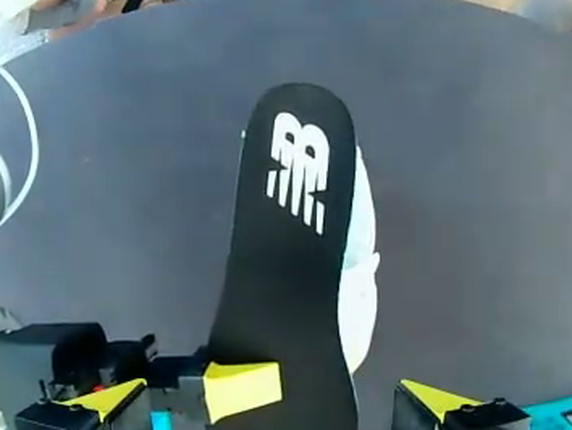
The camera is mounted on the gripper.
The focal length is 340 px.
Give me the depth of point <233, 194>. Answer: 43.8 centimeters or so.
Which is further off, point <233, 375> or point <535, 80>? Answer: Point <535, 80>, it's more distant.
What's the distance from my viewpoint to point <395, 348>? Answer: Roughly 41.8 centimeters.
how far away is point <233, 194> from point <412, 8> Answer: Estimated: 38.3 centimeters.
the depth at point <412, 8>? Answer: About 41.7 centimeters from the camera.
Depth reading at point <517, 89>? Answer: Around 40.4 centimeters.
Depth estimate for point <157, 144>, please. Answer: 44.8 centimeters.
